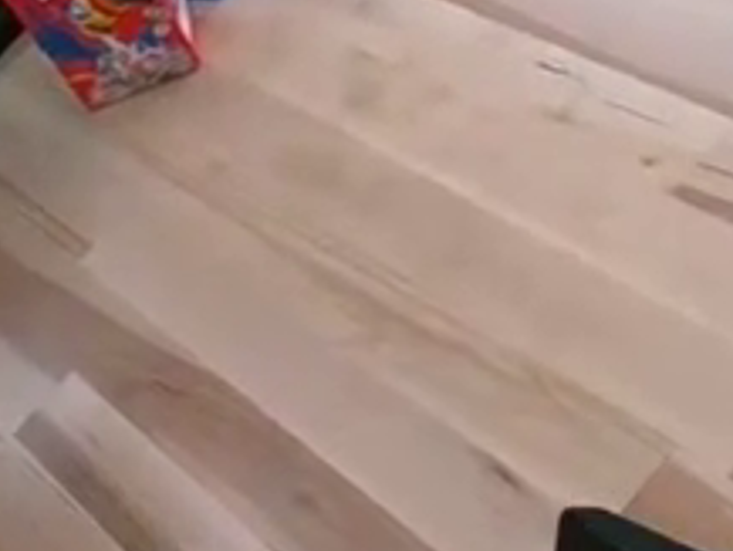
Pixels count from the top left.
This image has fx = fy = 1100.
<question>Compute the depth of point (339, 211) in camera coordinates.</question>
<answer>About 54.4 cm</answer>
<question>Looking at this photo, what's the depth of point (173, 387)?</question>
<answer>About 51.8 cm</answer>
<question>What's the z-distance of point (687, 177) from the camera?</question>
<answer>About 49.9 cm</answer>
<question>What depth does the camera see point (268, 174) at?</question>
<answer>About 56.8 cm</answer>
